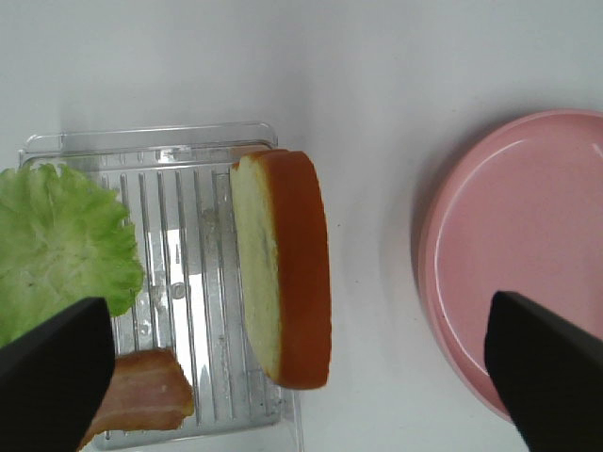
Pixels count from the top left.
distance from camera to the spot at pixel [399, 249]:
314 mm
the spot at pixel [541, 93] range from camera:
330 mm
sensor-to-spot at pixel [301, 422] distance:
304 mm
range the spot at pixel [541, 93] to the spot at pixel [301, 422]:
278 mm
the spot at pixel [474, 26] distance from lens:
325 mm
camera range to the spot at pixel [433, 187]:
319 mm
the spot at pixel [399, 249] / the spot at pixel [441, 136] distance:
83 mm
the spot at pixel [441, 136] camera range:
320 mm
